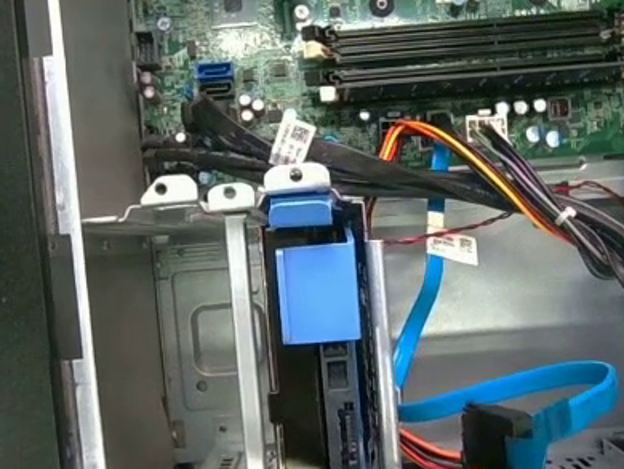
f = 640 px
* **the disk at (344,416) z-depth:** 17.4 cm.
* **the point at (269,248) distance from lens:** 17.1 cm.
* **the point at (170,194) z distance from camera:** 17.0 cm.
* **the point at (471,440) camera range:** 19.0 cm.
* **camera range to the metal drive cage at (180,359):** 32.3 cm.
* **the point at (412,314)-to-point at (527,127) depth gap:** 4.9 cm.
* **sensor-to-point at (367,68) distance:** 30.9 cm.
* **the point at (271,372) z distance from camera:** 17.5 cm.
